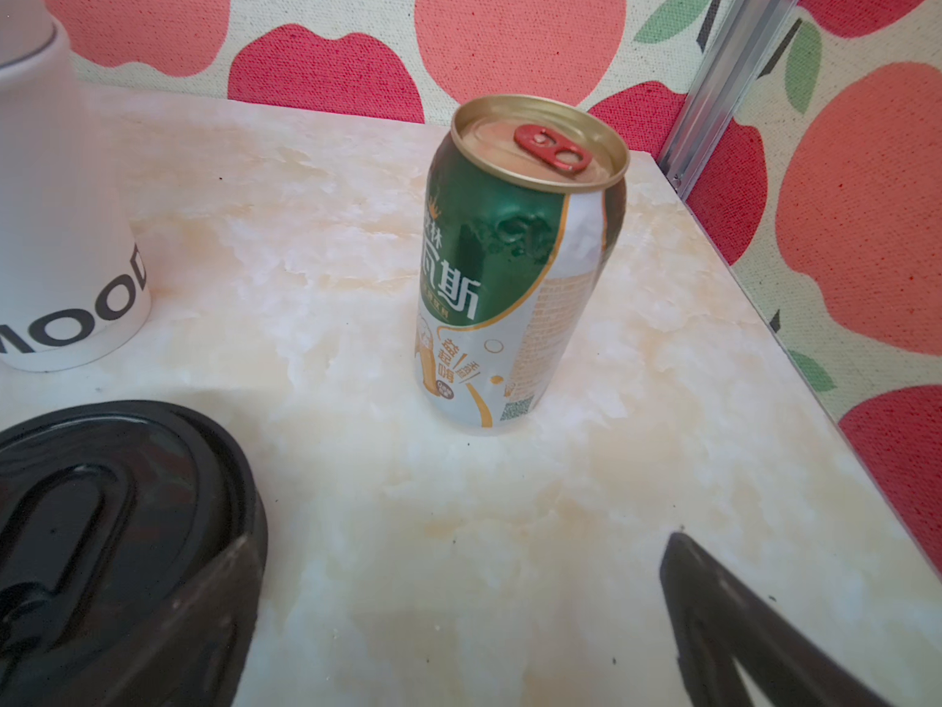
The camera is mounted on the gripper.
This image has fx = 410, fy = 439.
Prompt: In a y-up frame laid over the photo, is the y component of the offset vector from the black sip lid seen at (56, 531) toward the green drink can seen at (507, 271) positive or negative? Answer in JSON.
Response: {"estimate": "positive"}

Prompt: If the gripper is at the image centre, which way, left or right, must it move in the image to reach the black sip lid seen at (56, 531)? Answer in JSON.
Response: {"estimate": "left"}

Prompt: If the black sip lid seen at (56, 531) slid steadily rightward across the picture while the green drink can seen at (507, 271) stayed put, would their side-to-side gap shrink at first? Answer in JSON.
Response: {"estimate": "yes"}

